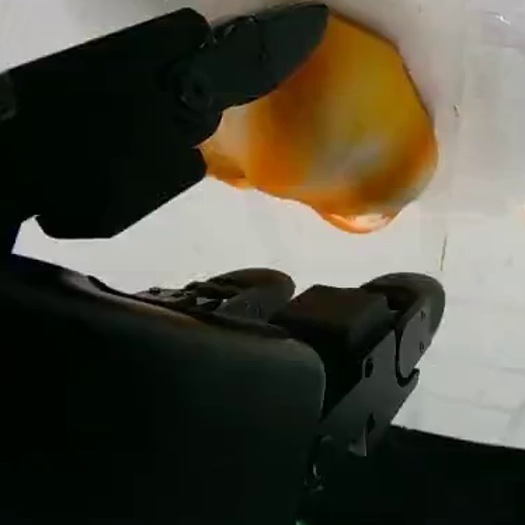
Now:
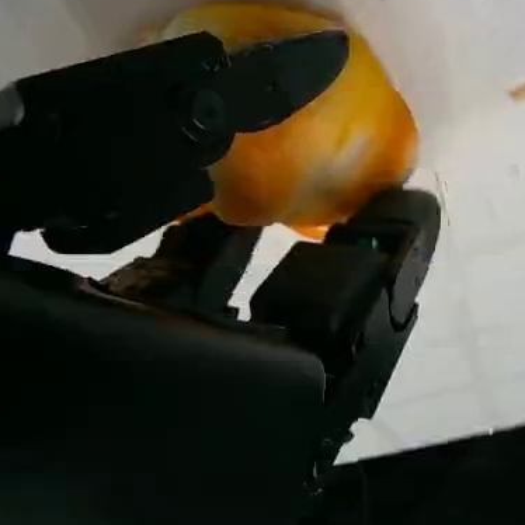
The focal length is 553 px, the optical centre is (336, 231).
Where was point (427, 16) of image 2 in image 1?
[487, 136]
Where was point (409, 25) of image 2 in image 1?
[470, 136]
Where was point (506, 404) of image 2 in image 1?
[431, 413]
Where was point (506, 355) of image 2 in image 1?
[446, 380]
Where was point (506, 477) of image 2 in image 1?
[409, 462]
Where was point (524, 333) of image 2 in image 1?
[467, 371]
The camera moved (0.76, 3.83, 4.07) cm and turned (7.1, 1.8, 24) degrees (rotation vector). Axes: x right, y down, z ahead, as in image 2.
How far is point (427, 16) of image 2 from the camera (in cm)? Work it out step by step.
Match in image 1: (487, 136)
Lens distortion: small
Without the rotation = (487, 136) rotated by (-7.1, -1.8, -24) degrees = (430, 156)
Shift in y = 156 - 16 = 140 px
Pixels from centre = 156 - 231 = -75 px
Depth = (focal length * move down - pixels from centre * move ahead) / shift = (553 * 3.83 - (-75) * 4.07) / 140 = (2117.99 - (-305.25)) / 140 = 2423.24 / 140 = 17.3 cm
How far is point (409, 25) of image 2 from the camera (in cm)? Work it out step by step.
Match in image 1: (470, 136)
Lens distortion: small
Without the rotation = (470, 136) rotated by (-7.1, -1.8, -24) degrees = (415, 162)
Shift in y = 162 - 25 = 137 px
Pixels from centre = 162 - 231 = -69 px
Depth = (focal length * move down - pixels from centre * move ahead) / shift = (553 * 3.83 - (-69) * 4.07) / 137 = (2117.99 - (-280.83)) / 137 = 2398.82 / 137 = 17.5 cm
